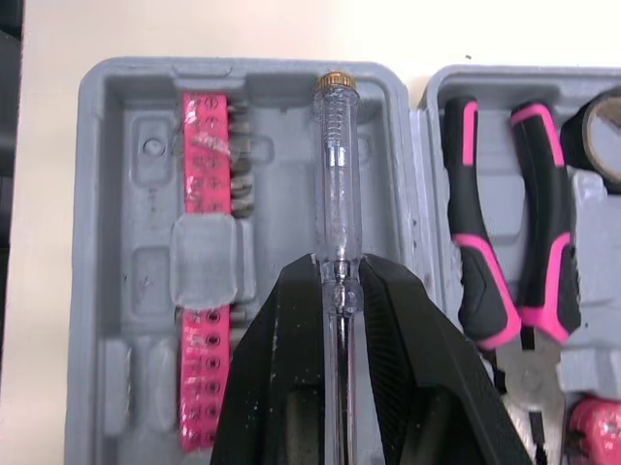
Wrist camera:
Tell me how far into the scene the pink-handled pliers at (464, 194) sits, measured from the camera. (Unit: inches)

About 5.6 in

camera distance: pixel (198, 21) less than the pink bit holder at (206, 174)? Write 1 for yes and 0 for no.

0

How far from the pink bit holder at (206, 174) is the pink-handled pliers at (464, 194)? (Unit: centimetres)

About 9.4 cm

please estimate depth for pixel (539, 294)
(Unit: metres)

About 0.141 m

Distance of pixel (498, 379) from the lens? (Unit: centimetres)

About 13.6 cm

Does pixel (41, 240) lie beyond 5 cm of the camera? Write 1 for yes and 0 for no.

1

